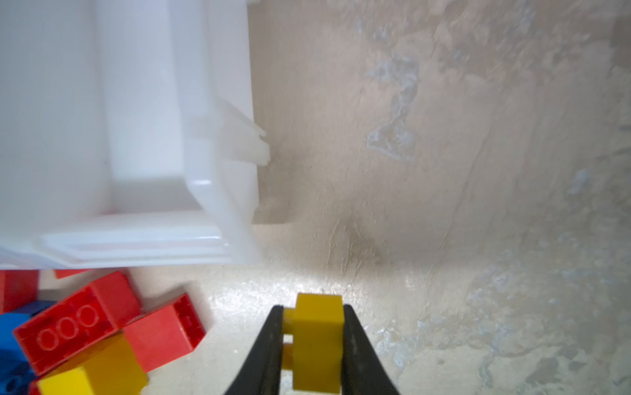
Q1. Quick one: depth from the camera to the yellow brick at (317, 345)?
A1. 3.1in.

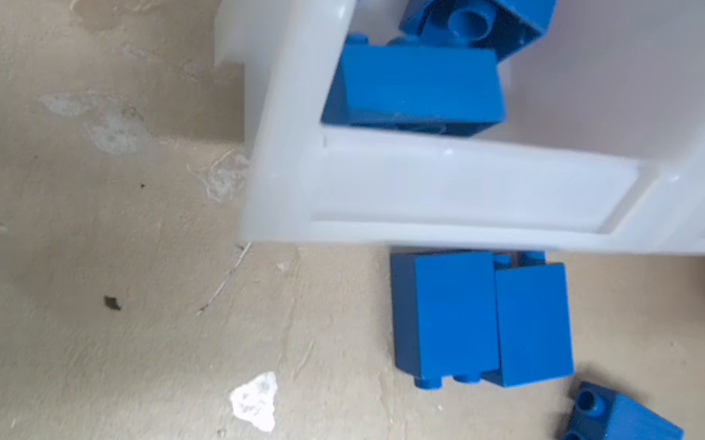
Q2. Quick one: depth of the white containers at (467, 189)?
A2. 5.5in.

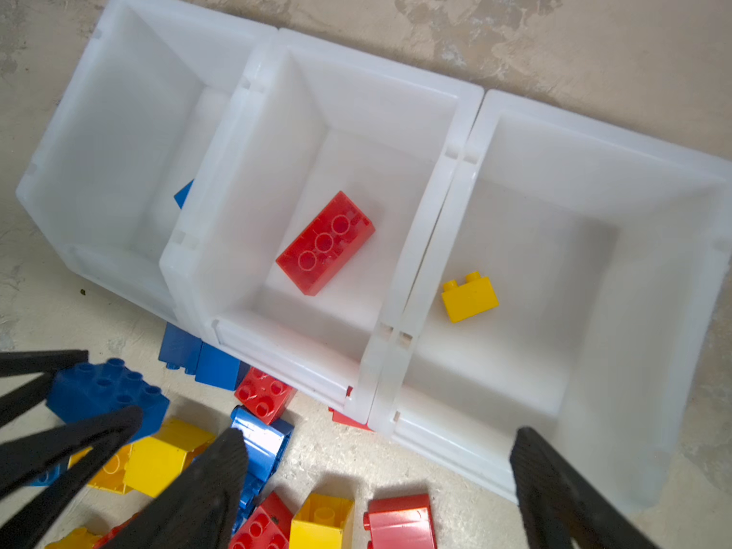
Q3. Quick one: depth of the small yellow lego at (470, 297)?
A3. 8.1in.

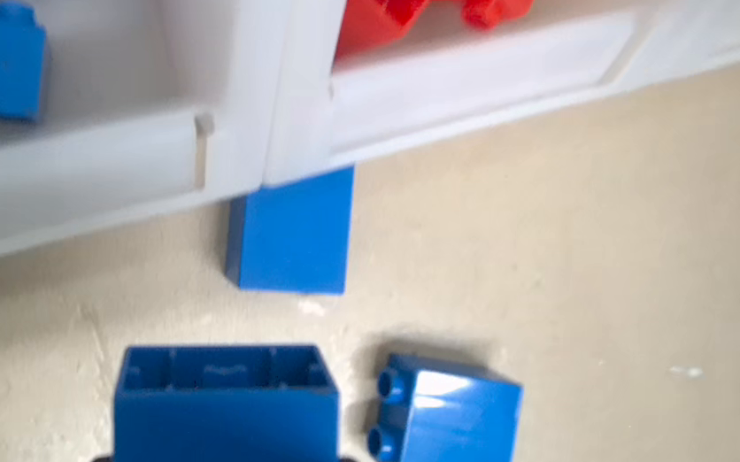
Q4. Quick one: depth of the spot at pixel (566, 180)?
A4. 8.7in.

